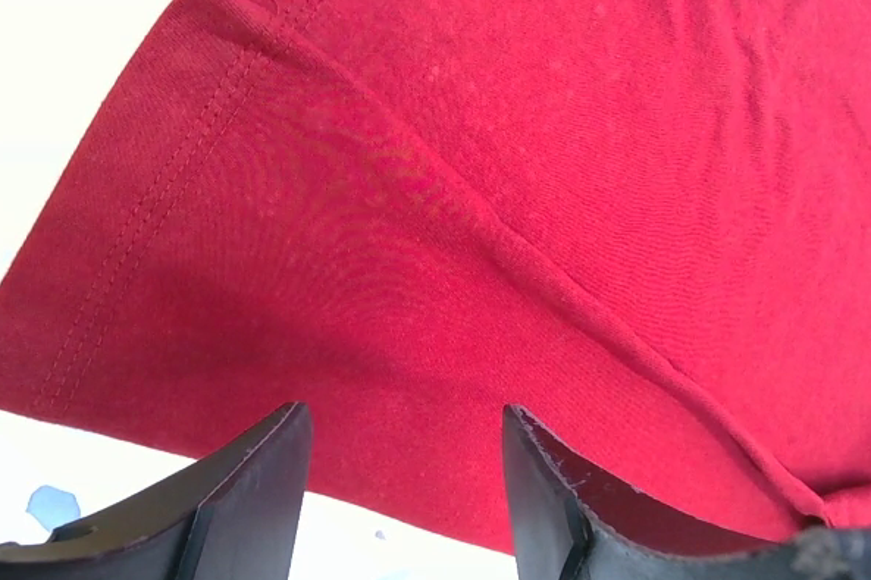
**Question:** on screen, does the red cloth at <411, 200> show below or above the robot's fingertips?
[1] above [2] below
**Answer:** 1

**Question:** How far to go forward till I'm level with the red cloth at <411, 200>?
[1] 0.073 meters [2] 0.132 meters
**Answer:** 1

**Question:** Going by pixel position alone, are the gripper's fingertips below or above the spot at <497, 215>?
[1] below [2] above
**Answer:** 1

